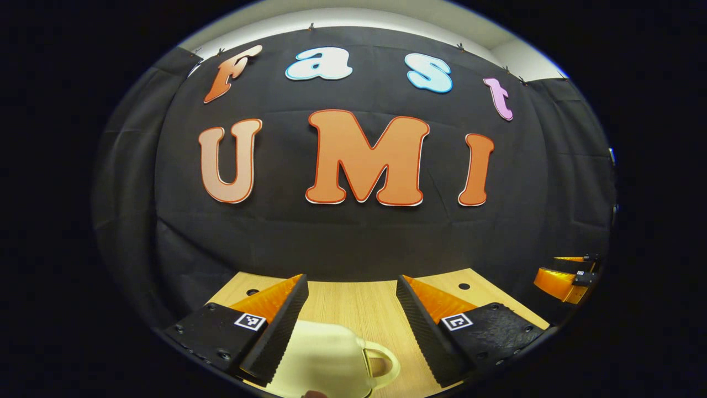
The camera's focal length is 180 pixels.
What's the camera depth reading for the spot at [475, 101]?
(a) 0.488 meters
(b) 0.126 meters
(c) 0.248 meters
a

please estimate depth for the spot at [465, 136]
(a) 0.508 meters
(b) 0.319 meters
a

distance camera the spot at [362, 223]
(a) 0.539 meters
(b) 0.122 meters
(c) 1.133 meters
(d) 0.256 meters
a

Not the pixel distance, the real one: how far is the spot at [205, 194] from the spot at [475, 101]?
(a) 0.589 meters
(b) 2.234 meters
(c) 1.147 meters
c

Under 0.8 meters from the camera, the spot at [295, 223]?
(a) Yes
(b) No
a

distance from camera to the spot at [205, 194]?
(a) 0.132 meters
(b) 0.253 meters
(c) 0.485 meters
c

